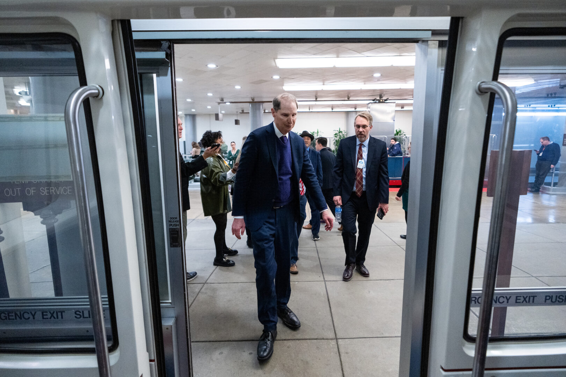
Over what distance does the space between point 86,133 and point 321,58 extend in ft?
27.5

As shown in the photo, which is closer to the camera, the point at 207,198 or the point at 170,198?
the point at 170,198

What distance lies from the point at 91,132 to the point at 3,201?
25.8 inches

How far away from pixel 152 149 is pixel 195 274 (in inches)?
105

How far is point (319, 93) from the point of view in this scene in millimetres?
14227

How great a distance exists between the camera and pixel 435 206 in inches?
43.7

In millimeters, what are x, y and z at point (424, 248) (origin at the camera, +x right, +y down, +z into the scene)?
(873, 368, 1816)

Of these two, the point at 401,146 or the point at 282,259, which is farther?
the point at 401,146

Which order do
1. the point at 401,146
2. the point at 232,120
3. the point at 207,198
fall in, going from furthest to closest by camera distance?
the point at 232,120 → the point at 401,146 → the point at 207,198

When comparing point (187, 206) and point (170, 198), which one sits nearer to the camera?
point (170, 198)

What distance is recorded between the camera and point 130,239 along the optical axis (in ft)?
3.45

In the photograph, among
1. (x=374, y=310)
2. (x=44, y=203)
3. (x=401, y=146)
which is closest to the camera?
(x=44, y=203)

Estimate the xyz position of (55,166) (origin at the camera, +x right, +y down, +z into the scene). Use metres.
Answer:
(-0.93, -0.09, 1.20)

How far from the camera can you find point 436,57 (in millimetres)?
1645

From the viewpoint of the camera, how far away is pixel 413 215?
1855 mm

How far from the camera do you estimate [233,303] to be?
3.48 metres

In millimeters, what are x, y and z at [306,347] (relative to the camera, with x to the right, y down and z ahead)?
(219, 1457, 2688)

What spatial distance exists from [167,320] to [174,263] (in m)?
0.40

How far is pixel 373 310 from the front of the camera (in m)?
3.26

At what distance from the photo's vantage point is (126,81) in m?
1.03

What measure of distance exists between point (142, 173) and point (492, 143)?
1.32m

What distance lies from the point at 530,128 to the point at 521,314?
0.80 metres

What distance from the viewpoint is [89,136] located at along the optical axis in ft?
3.29
